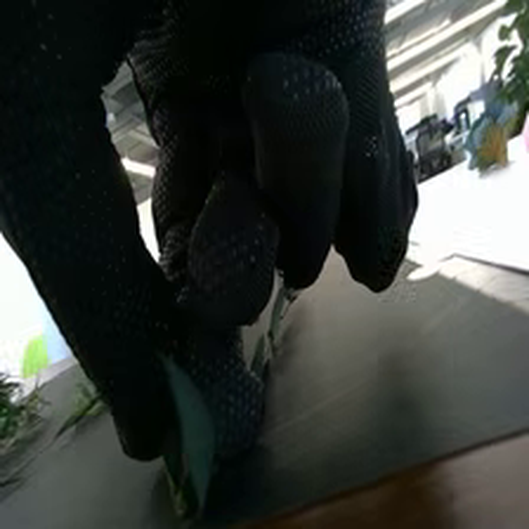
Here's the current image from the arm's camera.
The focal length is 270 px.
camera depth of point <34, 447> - 6.7 inches.
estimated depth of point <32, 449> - 6.6 inches.
